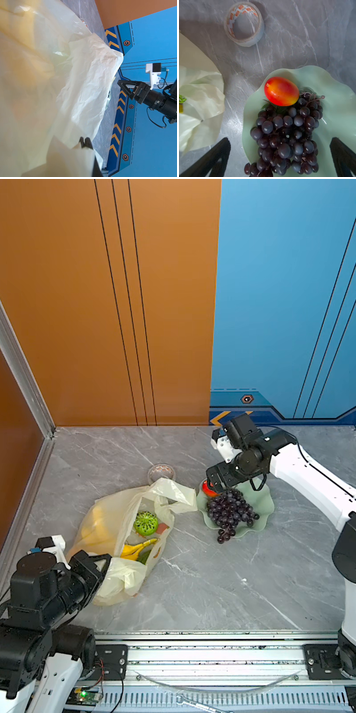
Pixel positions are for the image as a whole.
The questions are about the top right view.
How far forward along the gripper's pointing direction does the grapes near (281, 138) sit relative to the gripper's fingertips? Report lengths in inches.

2.3 inches forward.

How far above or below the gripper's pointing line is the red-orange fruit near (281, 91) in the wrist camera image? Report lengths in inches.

Target offset 0.3 inches up.

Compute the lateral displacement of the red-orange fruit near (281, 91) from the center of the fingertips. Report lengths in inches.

Should be 0.1 inches to the right.

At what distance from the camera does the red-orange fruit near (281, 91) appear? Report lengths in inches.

Depth: 6.2 inches.

